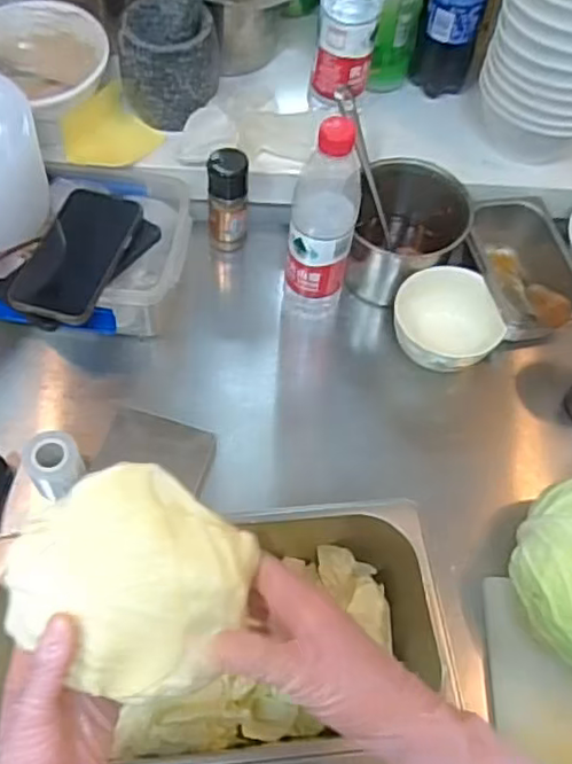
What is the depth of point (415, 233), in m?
0.740
